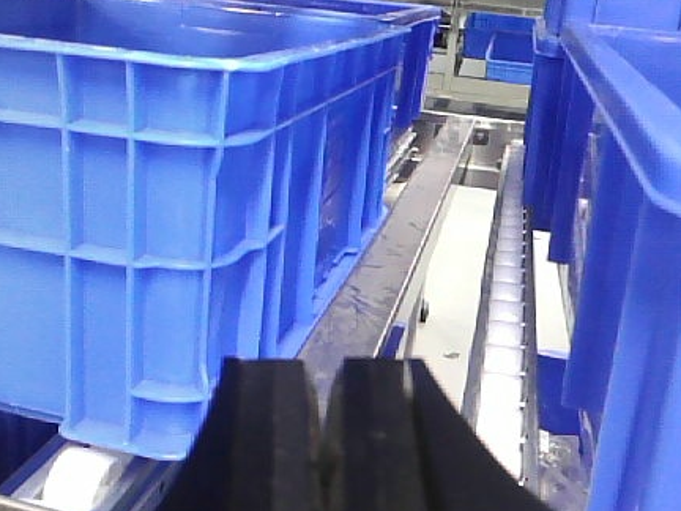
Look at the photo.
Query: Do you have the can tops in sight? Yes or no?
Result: No.
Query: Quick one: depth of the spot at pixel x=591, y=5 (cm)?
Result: 66.3 centimetres.
